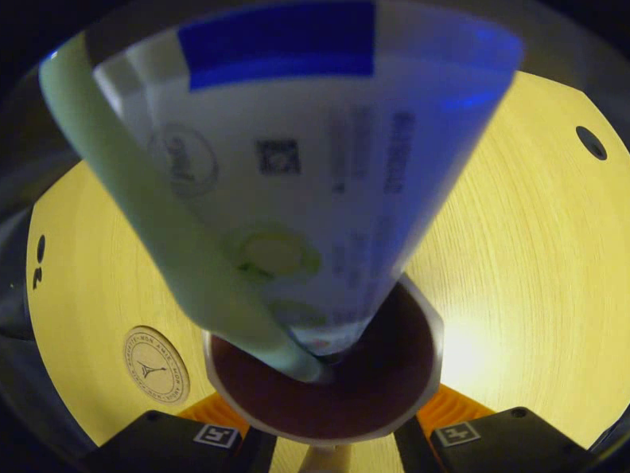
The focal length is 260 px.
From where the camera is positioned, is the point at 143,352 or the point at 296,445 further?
the point at 143,352

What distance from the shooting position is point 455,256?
15.8 cm

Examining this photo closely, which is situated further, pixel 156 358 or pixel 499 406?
pixel 156 358

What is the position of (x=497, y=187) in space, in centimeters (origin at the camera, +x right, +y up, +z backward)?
(14.4, 4.8, -16.3)

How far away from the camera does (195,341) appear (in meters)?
0.175

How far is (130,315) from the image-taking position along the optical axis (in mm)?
191

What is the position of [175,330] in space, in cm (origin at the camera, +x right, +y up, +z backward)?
(-12.0, -8.7, -18.0)

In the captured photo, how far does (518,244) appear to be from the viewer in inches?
5.93

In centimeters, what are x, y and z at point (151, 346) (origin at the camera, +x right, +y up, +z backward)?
(-15.4, -11.0, -18.0)

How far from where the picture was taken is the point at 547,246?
0.474ft

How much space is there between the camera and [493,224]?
0.158 metres

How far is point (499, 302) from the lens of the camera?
0.473 feet

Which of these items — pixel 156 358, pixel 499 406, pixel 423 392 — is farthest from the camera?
pixel 156 358

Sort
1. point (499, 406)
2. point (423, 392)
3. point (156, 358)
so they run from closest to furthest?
point (423, 392), point (499, 406), point (156, 358)

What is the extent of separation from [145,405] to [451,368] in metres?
0.300

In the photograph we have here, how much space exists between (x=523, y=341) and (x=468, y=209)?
0.128 meters

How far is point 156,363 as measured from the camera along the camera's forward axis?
0.175 meters

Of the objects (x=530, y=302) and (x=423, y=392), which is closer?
(x=423, y=392)

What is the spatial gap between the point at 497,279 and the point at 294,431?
17.0 centimetres

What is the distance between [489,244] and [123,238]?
0.331m

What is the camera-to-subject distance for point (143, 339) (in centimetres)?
18.3

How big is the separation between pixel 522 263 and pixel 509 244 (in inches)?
0.81
